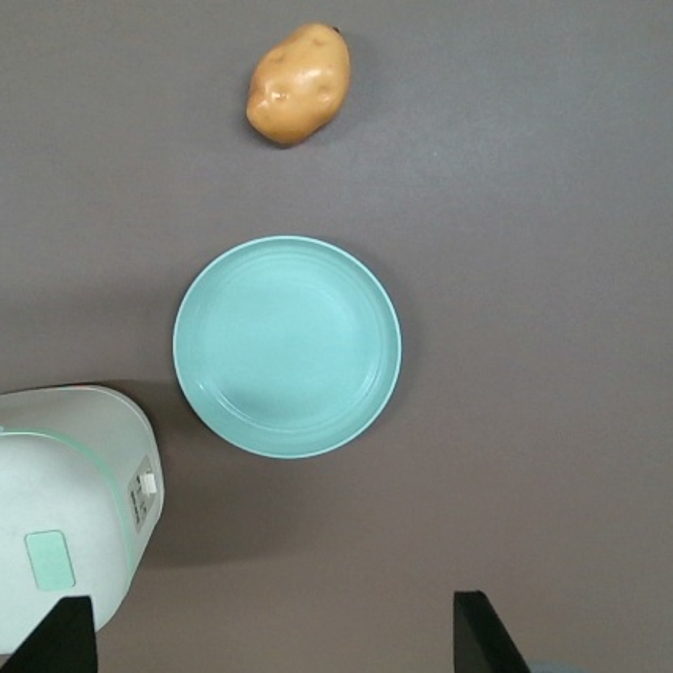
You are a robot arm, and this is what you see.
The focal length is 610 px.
Looking at the gripper, you'd find the pale green button off to the left in this shot.
Which way the pale green button moves to reach the plate @ (x=288, y=342), left or right in the image: right.
The plate @ (x=288, y=342) is the target; the vertical direction the pale green button needs to travel in the image is up.
